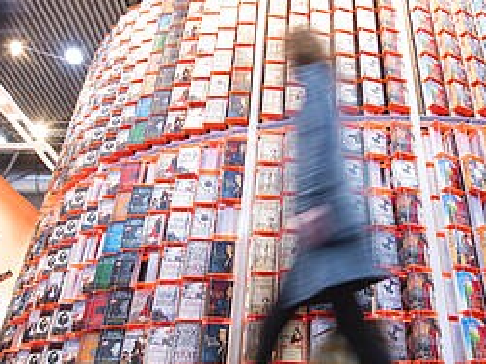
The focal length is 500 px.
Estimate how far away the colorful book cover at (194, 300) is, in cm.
283.2
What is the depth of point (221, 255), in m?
2.922
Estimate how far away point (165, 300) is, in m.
2.871
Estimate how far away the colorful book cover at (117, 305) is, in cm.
296.5
